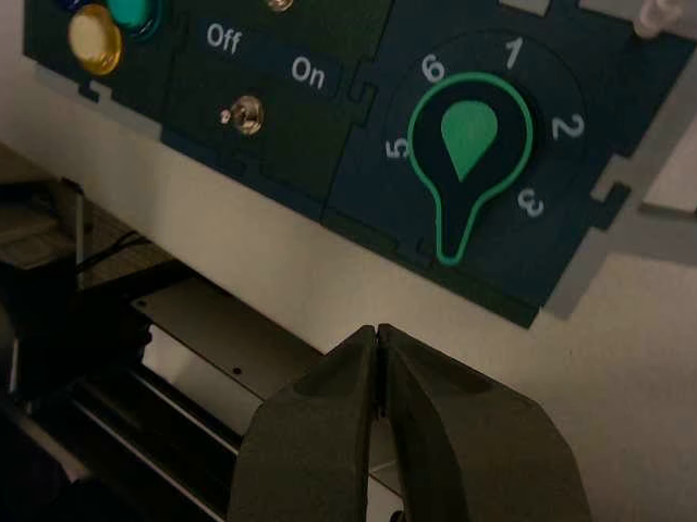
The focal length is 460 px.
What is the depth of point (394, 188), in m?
0.192
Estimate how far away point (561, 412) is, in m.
0.274
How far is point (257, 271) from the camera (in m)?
0.342
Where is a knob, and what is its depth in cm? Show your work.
Pixel: (471, 140)
Opposite edges: (409, 127), (501, 191)
Size in the image = √((501 - 409)² + (191 - 127)²) = 112 px
True size ≈ 3.9 cm
Distance from the camera = focal length · true size / size in the image = 460 · 3.9 / 112 = 16.0 cm
